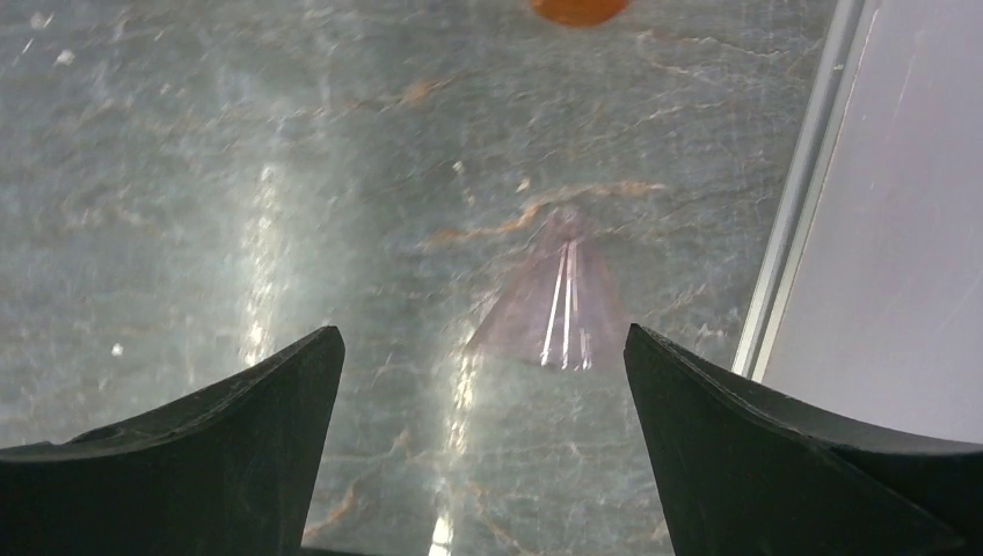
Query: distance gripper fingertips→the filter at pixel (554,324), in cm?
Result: roughly 23.4 cm
